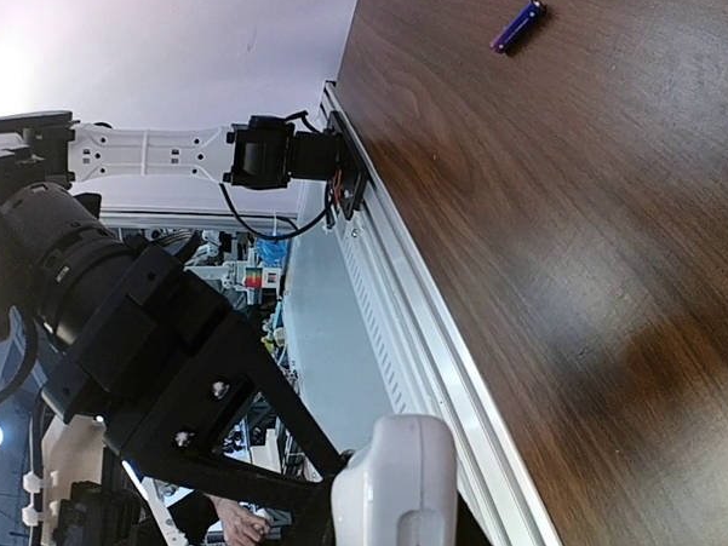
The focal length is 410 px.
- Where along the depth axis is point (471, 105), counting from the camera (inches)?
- 10.0 inches
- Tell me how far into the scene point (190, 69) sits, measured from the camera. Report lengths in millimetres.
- 568 millimetres
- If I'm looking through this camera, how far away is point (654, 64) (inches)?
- 4.8 inches
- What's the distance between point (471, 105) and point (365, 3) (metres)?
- 0.347 metres
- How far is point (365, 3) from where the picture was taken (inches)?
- 18.8 inches
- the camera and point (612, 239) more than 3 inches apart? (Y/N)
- Y
